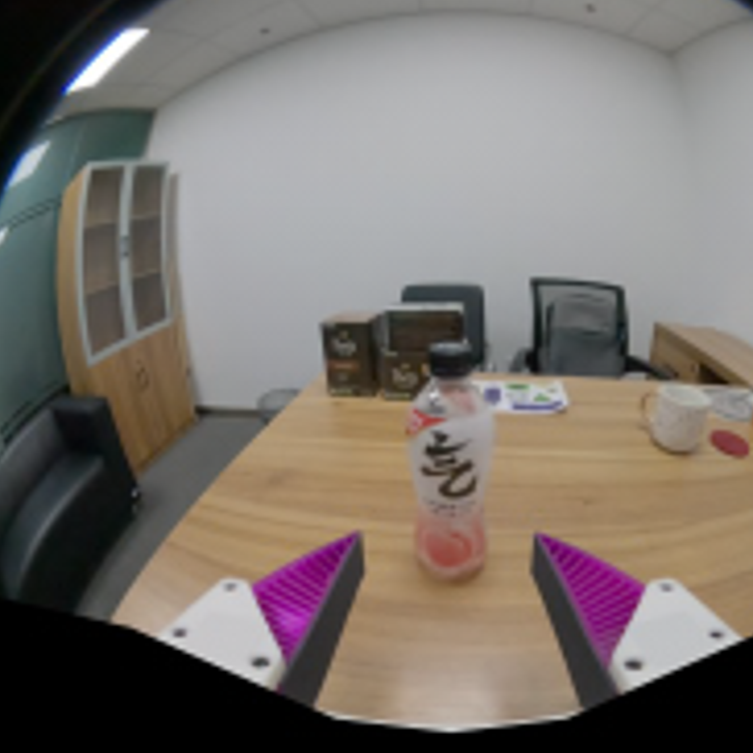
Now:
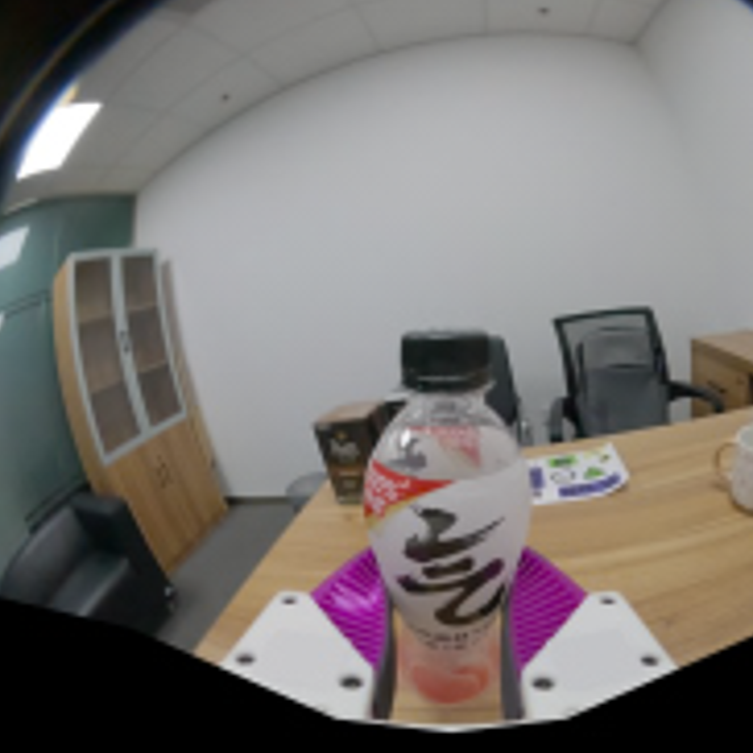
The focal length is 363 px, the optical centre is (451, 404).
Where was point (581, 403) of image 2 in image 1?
[543, 356]
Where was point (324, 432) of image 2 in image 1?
[330, 330]
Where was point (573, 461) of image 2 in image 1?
[526, 387]
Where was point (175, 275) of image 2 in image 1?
[182, 188]
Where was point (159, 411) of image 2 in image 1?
[146, 317]
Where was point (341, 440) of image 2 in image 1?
[342, 338]
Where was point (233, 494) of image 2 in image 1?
[204, 403]
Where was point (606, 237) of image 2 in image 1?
[596, 217]
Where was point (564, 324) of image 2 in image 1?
[540, 286]
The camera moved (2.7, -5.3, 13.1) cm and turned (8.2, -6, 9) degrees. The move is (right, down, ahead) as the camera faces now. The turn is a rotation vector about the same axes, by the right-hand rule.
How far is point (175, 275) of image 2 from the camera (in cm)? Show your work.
Match in image 1: (182, 188)
Lens distortion: too large to triangulate
Depth by eye ≈ 169.7 cm
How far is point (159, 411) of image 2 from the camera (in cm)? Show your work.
Match in image 1: (146, 317)
Lens distortion: too large to triangulate
Depth by eye ≈ 162.6 cm
